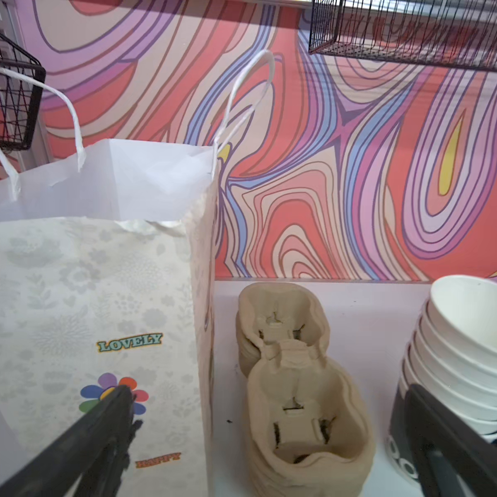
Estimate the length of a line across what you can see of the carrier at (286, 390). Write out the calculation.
Actual size: about 10.5 cm
Opposite edges: (245, 394), (355, 385)
Size in pixels = sqrt((355 - 245)^2 + (394 - 385)^2) = 110 px
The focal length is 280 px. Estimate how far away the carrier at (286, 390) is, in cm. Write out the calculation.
Depth = focal length * actual size / size in pixels = 280 * 10.5 / 110 = 26.7 cm
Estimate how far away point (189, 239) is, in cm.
13.3
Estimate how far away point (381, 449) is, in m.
0.309
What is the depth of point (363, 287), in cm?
57.8
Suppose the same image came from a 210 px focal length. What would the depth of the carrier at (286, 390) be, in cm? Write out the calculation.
Depth = focal length * actual size / size in pixels = 210 * 10.5 / 110 = 20.0 cm
